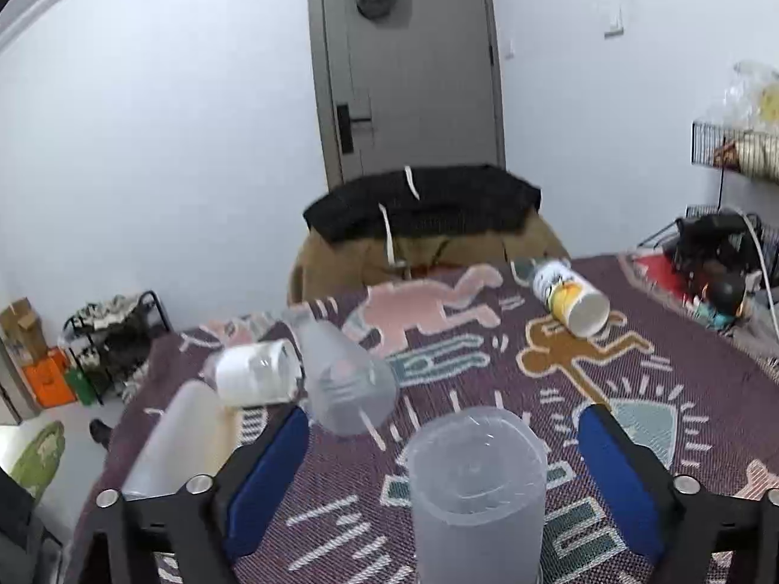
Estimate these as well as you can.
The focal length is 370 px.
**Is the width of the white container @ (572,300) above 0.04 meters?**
yep

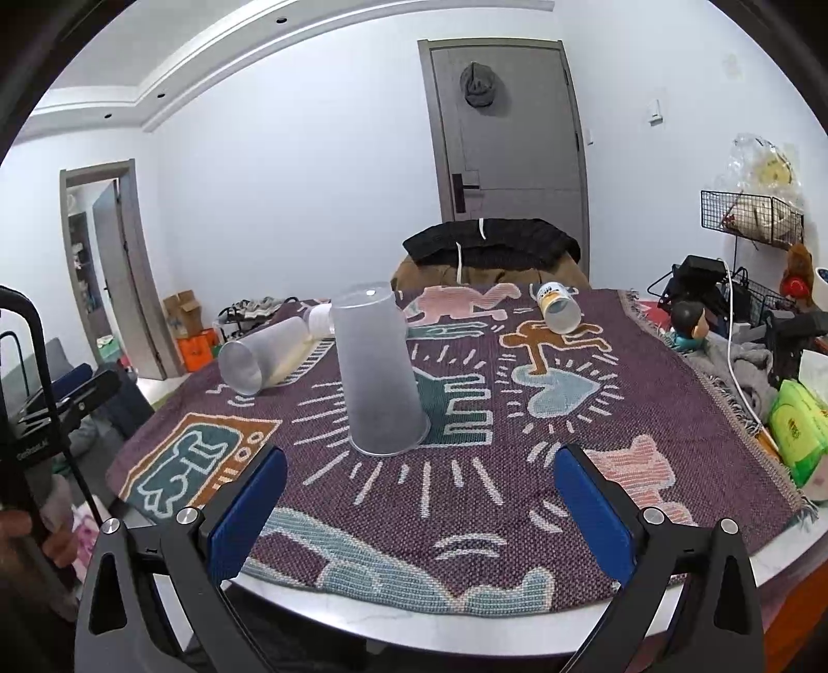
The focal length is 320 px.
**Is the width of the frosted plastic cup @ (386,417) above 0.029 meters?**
yep

